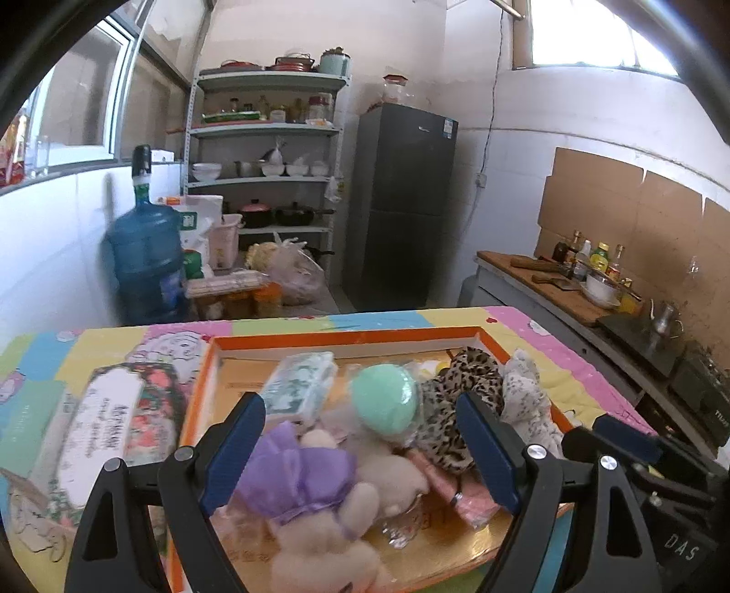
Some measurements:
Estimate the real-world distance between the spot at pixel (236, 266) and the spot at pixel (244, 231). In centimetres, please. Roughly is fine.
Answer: Roughly 55 centimetres.
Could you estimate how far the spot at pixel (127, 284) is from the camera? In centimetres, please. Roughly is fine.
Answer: Roughly 65 centimetres.
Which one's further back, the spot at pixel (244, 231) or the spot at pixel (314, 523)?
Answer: The spot at pixel (244, 231).
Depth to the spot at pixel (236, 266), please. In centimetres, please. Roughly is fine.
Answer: Roughly 125 centimetres.
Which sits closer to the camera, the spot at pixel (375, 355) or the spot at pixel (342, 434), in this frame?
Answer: The spot at pixel (342, 434).
